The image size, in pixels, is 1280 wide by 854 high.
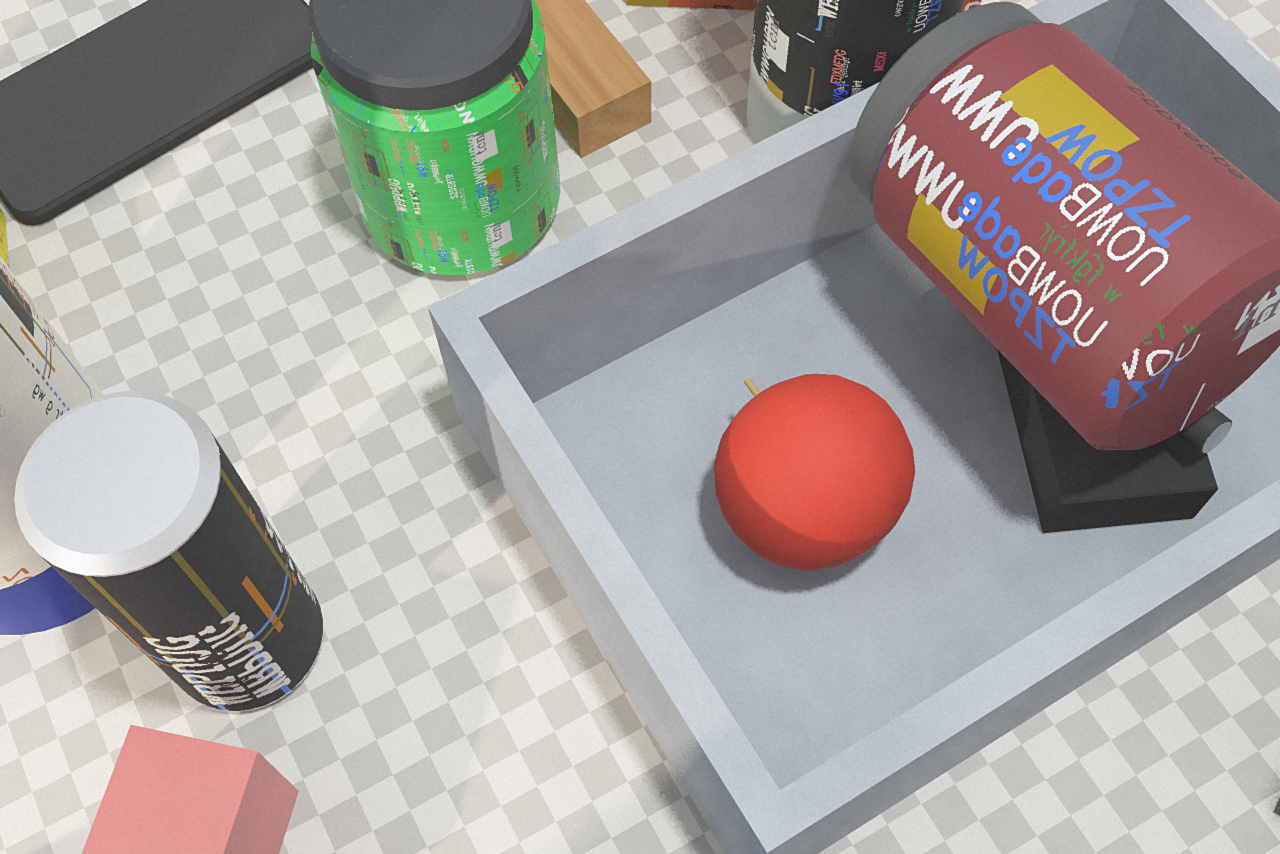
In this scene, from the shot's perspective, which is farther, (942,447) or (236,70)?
(236,70)

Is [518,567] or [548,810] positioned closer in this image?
[548,810]

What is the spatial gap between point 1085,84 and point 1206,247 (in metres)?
0.068

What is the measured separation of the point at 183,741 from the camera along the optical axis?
16.21 inches

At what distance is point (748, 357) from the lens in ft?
1.722

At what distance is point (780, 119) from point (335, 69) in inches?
6.92

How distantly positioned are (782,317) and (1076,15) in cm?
15.1

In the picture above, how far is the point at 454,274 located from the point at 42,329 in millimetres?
167

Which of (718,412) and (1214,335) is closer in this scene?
(1214,335)

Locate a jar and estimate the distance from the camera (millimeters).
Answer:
[1073, 223], 404 millimeters

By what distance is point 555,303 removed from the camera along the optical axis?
1.539ft

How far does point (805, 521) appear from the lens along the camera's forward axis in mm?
437

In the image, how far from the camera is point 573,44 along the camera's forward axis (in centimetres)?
56.7

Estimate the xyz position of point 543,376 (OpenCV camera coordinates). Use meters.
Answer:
(-0.035, -0.018, 0.505)

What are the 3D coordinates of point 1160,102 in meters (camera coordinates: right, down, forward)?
(0.199, -0.124, 0.536)

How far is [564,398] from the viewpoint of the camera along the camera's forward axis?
1.700ft

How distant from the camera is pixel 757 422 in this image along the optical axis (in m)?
0.446

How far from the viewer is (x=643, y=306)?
504 mm
